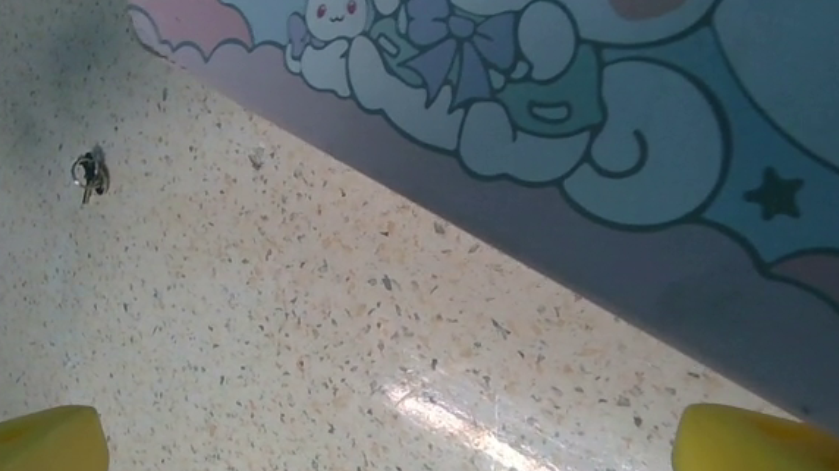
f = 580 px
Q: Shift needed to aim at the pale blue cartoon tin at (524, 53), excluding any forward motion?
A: Move 1.9 cm to the right and 5.7 cm up.
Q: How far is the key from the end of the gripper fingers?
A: approx 24.6 cm
